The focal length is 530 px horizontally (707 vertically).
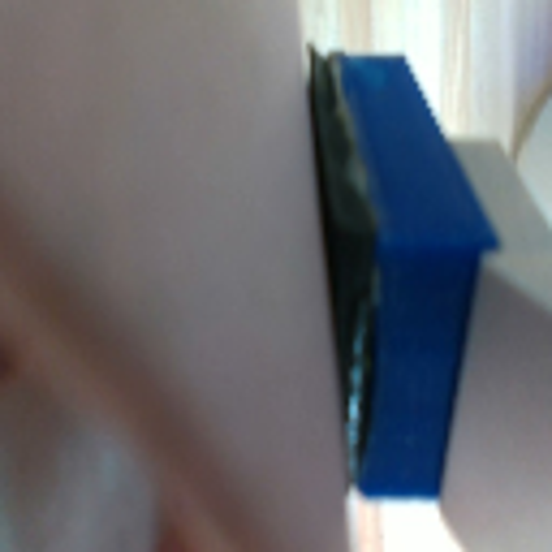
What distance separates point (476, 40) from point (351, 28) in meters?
0.124

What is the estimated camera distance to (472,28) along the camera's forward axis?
52.2 centimetres

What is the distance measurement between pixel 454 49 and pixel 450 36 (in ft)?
0.034

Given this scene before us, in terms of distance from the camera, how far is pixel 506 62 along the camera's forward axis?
1.737 ft

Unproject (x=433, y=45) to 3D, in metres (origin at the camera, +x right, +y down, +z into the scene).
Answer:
(0.153, -0.167, 0.522)

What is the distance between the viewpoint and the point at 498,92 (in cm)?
53.5

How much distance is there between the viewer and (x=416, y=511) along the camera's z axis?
61.4 cm

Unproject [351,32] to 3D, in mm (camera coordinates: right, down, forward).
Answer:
(72, -174, 515)

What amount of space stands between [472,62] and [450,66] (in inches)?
0.85

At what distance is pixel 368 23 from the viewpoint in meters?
0.514

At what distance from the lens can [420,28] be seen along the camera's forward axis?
0.518 m

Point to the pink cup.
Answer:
(153, 282)

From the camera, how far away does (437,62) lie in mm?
526

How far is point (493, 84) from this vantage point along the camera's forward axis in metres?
0.533

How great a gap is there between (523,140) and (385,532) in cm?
35.4
